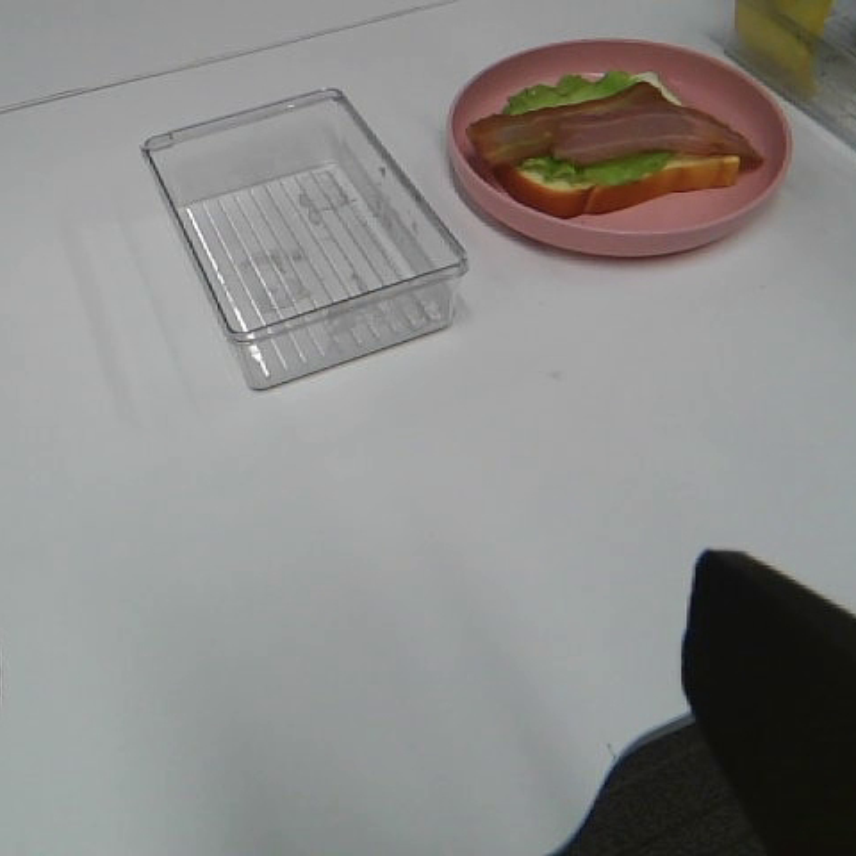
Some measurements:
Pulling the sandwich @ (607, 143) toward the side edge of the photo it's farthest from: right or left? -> left
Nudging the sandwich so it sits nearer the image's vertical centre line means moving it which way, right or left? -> left
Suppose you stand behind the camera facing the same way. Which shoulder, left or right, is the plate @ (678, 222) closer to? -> right
